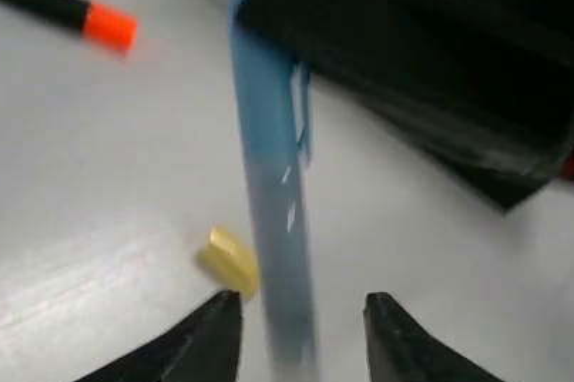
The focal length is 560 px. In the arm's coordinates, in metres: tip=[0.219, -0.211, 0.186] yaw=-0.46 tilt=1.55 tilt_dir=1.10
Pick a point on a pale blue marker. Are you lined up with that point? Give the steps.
Pale blue marker: at (264, 69)
Going straight down, the gripper lands at: (301, 301)
Offset right in the image ≈ -0.031 m
Offset up in the image ≈ 0.034 m
Image right, in the arm's axes = (cos(yaw), sin(yaw)) = (cos(-0.46), sin(-0.46)) = (0.896, -0.444)
Image up, in the arm's axes = (-sin(yaw), cos(yaw)) = (0.444, 0.896)
Move = offset right × image right + offset up × image up = -0.031 × (0.896, -0.444) + 0.034 × (0.444, 0.896) = (-0.013, 0.044) m
Target = tip + move = (0.219, -0.211) + (-0.013, 0.044) = (0.206, -0.167) m
Distance to move = √((-0.013)² + 0.044²) = 0.046 m
Lined up (within 0.02 m)? 0.046 ≥ 0.02, so no
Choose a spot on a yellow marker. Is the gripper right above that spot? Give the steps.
Yellow marker: at (225, 257)
Going straight down, the gripper lands at: (301, 301)
Offset right in the image ≈ 0.029 m, ignoring height (the point only appears left of the landing spot because of the viewpoint)
Offset up in the image ≈ 0.120 m
Image right, in the arm's axes = (cos(yaw), sin(yaw)) = (cos(-0.46), sin(-0.46)) = (0.896, -0.444)
Image up, in the arm's axes = (-sin(yaw), cos(yaw)) = (0.444, 0.896)
Move = offset right × image right + offset up × image up = 0.029 × (0.896, -0.444) + 0.120 × (0.444, 0.896) = (0.079, 0.095) m
Target = tip + move = (0.219, -0.211) + (0.079, 0.095) = (0.298, -0.116) m
Distance to move = √(0.079² + 0.095²) = 0.124 m
Lined up (within 0.02 m)? 0.124 ≥ 0.02, so no
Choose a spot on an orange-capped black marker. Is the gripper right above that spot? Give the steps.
Orange-capped black marker: at (93, 19)
Going straight down, the gripper lands at: (301, 301)
Offset right in the image ≈ -0.089 m
Offset up in the image ≈ 0.267 m
Image right, in the arm's axes = (cos(yaw), sin(yaw)) = (cos(-0.46), sin(-0.46)) = (0.896, -0.444)
Image up, in the arm's axes = (-sin(yaw), cos(yaw)) = (0.444, 0.896)
Move = offset right × image right + offset up × image up = -0.089 × (0.896, -0.444) + 0.267 × (0.444, 0.896) = (0.039, 0.279) m
Target = tip + move = (0.219, -0.211) + (0.039, 0.279) = (0.258, 0.068) m
Distance to move = √(0.039² + 0.279²) = 0.282 m
Lined up (within 0.02 m)? 0.282 ≥ 0.02, so no
